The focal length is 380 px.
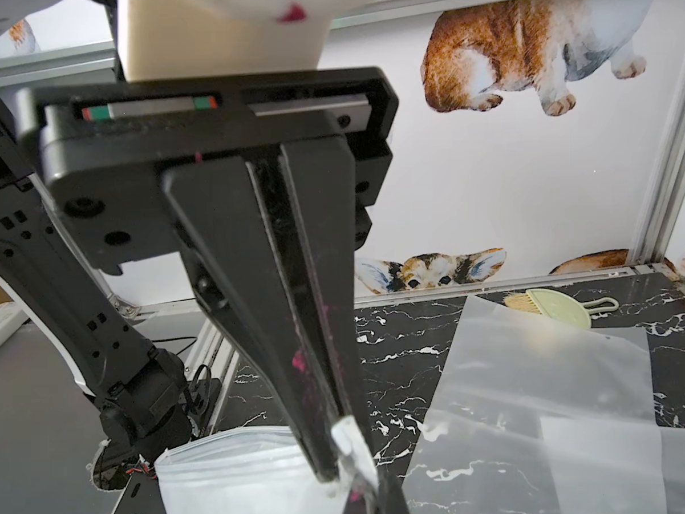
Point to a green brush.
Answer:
(556, 308)

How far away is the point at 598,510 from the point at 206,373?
0.538m

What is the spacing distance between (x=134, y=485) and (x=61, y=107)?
50.2 centimetres

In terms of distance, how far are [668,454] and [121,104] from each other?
533 millimetres

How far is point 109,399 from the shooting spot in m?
0.420

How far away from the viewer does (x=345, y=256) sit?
110 mm

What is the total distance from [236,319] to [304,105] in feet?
0.211

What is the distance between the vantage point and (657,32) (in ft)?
1.596

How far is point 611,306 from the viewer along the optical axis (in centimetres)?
54.8

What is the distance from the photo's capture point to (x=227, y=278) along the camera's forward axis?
3.90 inches

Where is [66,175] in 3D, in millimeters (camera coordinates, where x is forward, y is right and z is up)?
(90, -59, 16)

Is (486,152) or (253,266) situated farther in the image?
(486,152)

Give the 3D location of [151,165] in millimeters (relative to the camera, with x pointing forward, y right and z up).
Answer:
(97, -45, 20)

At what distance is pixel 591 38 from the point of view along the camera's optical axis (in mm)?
501

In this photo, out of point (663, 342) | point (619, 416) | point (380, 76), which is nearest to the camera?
point (380, 76)

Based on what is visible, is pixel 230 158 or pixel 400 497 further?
pixel 230 158

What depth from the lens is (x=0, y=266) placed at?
0.334 metres

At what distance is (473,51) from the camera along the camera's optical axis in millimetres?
527
